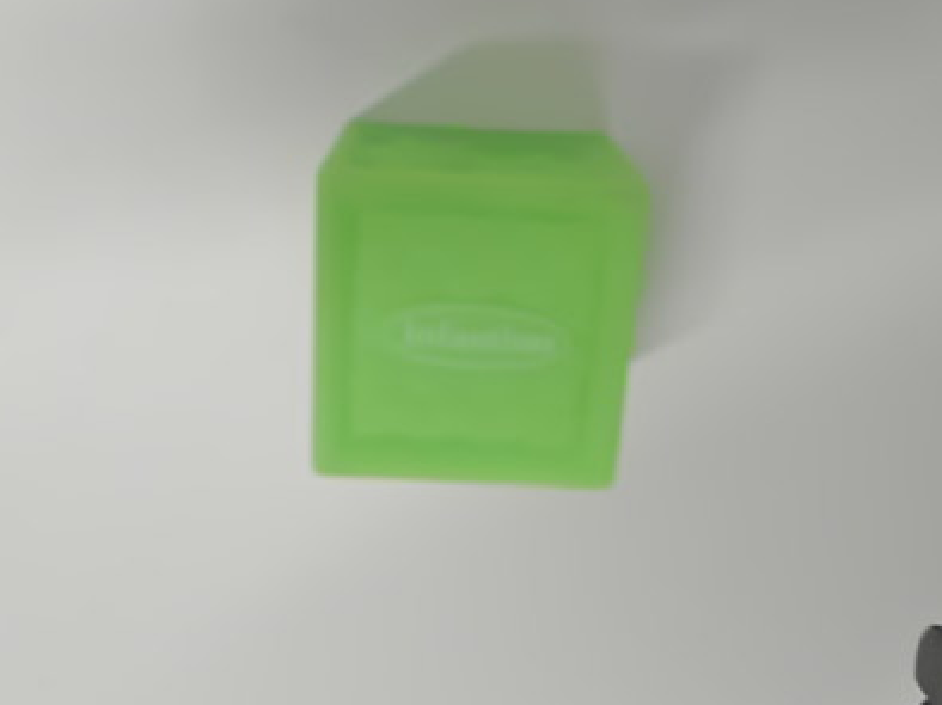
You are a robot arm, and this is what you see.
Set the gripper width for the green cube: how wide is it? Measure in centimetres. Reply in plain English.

My estimate is 5.1 cm.

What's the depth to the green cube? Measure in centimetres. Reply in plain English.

Depth: 18.9 cm.

